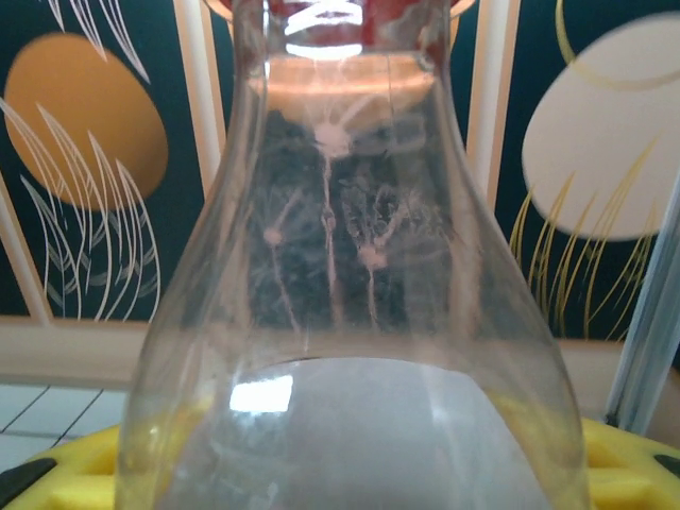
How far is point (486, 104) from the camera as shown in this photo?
1.624ft

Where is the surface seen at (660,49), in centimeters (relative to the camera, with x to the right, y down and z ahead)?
(34.8, -22.8, 45.1)

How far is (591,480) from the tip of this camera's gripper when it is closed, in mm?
49

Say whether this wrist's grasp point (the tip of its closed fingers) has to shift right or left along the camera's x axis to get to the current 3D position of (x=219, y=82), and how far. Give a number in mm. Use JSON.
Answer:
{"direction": "left", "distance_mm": 152}

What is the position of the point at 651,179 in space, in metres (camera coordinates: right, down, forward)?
(0.381, -0.098, 0.507)

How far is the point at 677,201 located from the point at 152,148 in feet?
2.214

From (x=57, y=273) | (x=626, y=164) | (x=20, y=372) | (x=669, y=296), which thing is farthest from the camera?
(x=20, y=372)

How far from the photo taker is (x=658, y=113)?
0.477m

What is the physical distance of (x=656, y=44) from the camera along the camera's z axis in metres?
0.450

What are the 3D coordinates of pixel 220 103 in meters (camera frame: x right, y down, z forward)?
(-0.151, -0.198, 0.530)

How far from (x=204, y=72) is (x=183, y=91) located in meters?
0.038

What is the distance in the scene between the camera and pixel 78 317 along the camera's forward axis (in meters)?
0.701

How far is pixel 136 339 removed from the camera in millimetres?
706

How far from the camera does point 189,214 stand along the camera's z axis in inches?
23.58

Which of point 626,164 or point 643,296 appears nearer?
point 626,164

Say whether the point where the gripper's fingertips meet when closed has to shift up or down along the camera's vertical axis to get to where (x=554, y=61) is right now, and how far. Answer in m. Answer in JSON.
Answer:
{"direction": "up", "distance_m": 0.257}

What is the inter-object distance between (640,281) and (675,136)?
0.624ft

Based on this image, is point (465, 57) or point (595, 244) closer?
point (465, 57)

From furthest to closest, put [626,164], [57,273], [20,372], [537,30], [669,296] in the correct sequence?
[20,372], [57,273], [669,296], [626,164], [537,30]

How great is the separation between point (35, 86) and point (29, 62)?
2.9 cm

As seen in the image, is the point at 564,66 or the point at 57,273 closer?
the point at 564,66

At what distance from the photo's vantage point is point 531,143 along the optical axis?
1.665 ft

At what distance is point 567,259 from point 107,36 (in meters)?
0.656

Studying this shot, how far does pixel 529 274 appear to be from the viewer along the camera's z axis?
1.896 feet

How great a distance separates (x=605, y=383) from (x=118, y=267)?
2.532 ft

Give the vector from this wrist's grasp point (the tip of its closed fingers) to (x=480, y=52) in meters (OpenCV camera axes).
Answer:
(0.158, -0.269, 0.380)

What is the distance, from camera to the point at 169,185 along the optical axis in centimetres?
58.5
